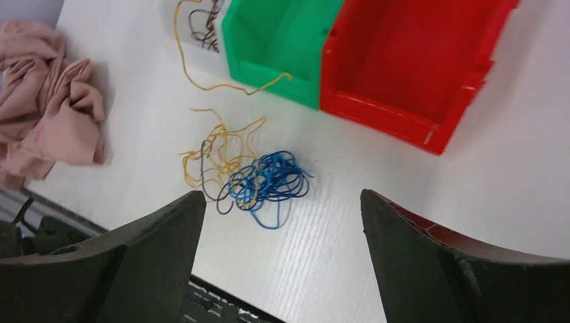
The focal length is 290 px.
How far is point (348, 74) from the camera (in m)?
0.29
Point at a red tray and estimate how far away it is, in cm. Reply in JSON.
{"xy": [409, 48], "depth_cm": 29.3}
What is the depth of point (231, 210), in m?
0.35
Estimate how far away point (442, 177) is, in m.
0.26
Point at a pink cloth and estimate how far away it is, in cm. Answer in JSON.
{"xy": [52, 112], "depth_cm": 45.8}
